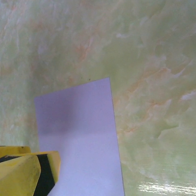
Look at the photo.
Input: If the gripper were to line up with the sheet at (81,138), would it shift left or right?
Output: That's left.
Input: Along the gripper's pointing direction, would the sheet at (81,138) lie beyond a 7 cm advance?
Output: Yes.
